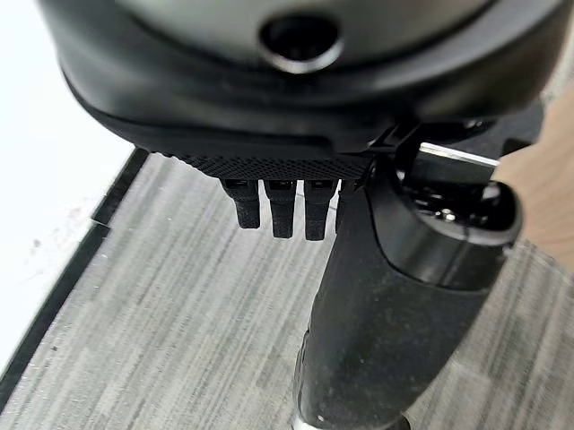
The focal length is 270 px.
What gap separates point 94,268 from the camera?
2.227 ft

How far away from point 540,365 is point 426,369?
2.158 ft

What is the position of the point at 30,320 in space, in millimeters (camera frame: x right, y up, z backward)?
(-635, -221, -629)

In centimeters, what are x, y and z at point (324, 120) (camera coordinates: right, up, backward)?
(0.5, 2.0, -5.2)

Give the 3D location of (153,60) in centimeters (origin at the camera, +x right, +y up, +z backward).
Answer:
(-2.4, 2.7, -4.5)

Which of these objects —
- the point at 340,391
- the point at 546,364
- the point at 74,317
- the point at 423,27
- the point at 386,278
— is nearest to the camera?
the point at 423,27

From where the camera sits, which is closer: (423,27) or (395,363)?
(423,27)

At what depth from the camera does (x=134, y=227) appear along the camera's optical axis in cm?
69.3

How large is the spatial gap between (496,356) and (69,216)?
96.2 centimetres

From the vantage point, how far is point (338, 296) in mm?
76

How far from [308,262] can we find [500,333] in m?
0.408

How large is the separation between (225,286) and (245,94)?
0.626m

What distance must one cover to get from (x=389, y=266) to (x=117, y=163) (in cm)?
80.2

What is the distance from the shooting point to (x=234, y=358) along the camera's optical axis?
590 mm

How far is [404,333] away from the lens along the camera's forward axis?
0.066m

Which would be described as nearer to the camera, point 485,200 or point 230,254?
point 485,200

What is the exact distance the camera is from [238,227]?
0.663m

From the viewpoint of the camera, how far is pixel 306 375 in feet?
0.325

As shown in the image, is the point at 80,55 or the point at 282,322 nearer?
the point at 80,55

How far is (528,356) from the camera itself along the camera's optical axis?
0.522 metres

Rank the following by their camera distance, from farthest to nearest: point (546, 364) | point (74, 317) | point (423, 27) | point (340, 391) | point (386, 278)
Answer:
point (74, 317) → point (546, 364) → point (340, 391) → point (386, 278) → point (423, 27)

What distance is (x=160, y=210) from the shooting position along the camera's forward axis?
696 millimetres

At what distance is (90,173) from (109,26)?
2.462ft
